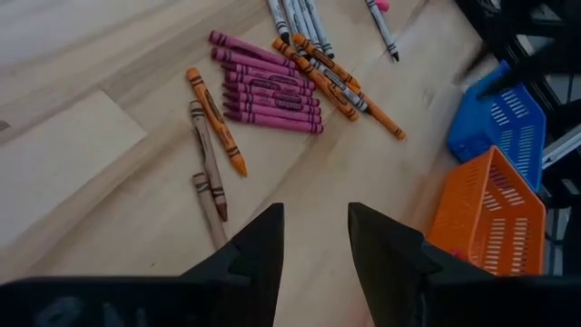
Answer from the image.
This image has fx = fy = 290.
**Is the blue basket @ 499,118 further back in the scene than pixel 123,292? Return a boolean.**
true

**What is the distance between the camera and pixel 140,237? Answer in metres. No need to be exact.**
approx. 0.18 m

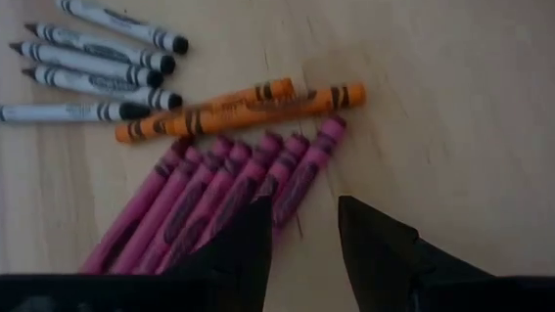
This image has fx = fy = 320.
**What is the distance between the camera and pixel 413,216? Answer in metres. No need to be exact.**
approx. 0.12 m

